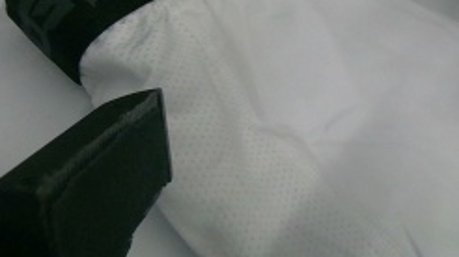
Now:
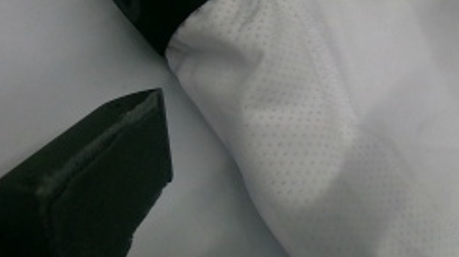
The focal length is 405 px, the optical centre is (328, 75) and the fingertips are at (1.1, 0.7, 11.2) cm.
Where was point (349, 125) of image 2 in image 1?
[250, 128]
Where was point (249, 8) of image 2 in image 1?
[141, 33]
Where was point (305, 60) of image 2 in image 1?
[198, 73]
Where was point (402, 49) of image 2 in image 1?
[314, 59]
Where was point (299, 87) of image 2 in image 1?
[191, 96]
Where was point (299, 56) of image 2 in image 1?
[192, 70]
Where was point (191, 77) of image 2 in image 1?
[101, 99]
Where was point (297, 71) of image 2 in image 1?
[189, 83]
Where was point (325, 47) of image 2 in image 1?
[224, 61]
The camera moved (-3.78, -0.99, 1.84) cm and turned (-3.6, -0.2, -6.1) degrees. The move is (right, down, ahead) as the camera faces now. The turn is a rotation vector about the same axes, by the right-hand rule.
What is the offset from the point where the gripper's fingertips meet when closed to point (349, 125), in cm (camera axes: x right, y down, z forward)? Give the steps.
Match in image 1: (250, 128)
Lens distortion: small
With the camera's turn undone = (250, 128) rotated by (3.6, 0.2, 6.1) degrees = (248, 94)
Disparity in x = 248 - 349 = -101 px
Pixels from centre = 248 - 328 = -80 px
Depth = (focal length * move right - pixels from centre * move ahead) / disparity = (405 * (-3.78) - (-80) * 1.84) / (-101) = (-1530.9 - (-147.2)) / (-101) = -1383.7 / (-101) = 13.7 cm
Right of the camera = (x - centre x) * depth / focal length = (349 - 328) * 13.7 / 405 = 0.7 cm
Down from the camera = (y - centre y) * depth / focal length = (125 - 75) * 13.7 / 405 = 1.7 cm
From the fingertips = (right, down, depth) - fingertips = (0.7, 1.7, 13.7) - (1.1, 0.7, 11.2) = (-0.4, 1.0, 2.5) cm
Would closing now pinch that exact spot? no
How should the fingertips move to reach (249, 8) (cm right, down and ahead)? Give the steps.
Match in image 1: (141, 33)
Lens distortion: small
With the camera's turn undone = (141, 33) rotated by (3.6, 0.2, 6.1) degrees = (148, -13)
Disparity in x = 148 - 249 = -101 px
Pixels from centre = 148 - 328 = -180 px
Depth = (focal length * move right - pixels from centre * move ahead) / disparity = (405 * (-3.78) - (-180) * 1.84) / (-101) = (-1530.9 - (-331.2)) / (-101) = -1199.7 / (-101) = 11.9 cm
Right of the camera = (x - centre x) * depth / focal length = (249 - 328) * 11.9 / 405 = -2.3 cm
Down from the camera = (y - centre y) * depth / focal length = (8 - 75) * 11.9 / 405 = -2.0 cm
From the fingertips = (right, down, depth) - fingertips = (-2.3, -2.0, 11.9) - (1.1, 0.7, 11.2) = (-3.4, -2.7, 0.7) cm
Would closing now pinch that exact spot? no
